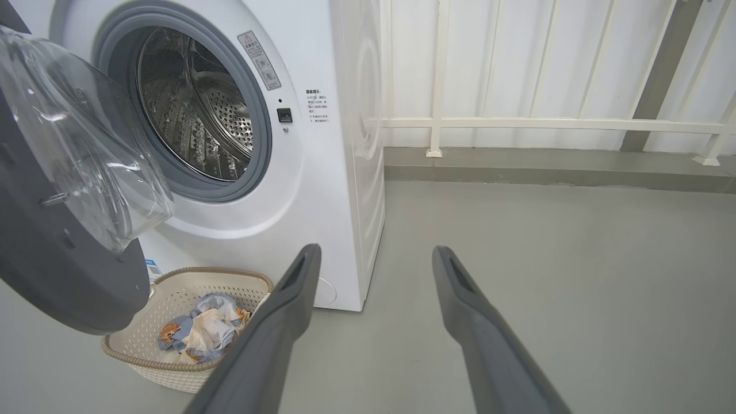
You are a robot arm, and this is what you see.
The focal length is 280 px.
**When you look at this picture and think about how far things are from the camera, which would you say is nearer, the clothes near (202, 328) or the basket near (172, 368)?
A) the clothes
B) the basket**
B) the basket

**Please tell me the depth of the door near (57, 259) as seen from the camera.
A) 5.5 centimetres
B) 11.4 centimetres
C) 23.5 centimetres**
C) 23.5 centimetres

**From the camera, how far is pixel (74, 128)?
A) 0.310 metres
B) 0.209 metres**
A) 0.310 metres

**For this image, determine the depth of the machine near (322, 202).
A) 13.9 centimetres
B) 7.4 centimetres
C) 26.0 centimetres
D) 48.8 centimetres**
D) 48.8 centimetres

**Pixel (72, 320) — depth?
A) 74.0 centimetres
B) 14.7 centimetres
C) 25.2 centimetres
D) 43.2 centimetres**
C) 25.2 centimetres

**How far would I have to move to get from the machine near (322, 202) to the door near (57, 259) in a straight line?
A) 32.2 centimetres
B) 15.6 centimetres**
A) 32.2 centimetres

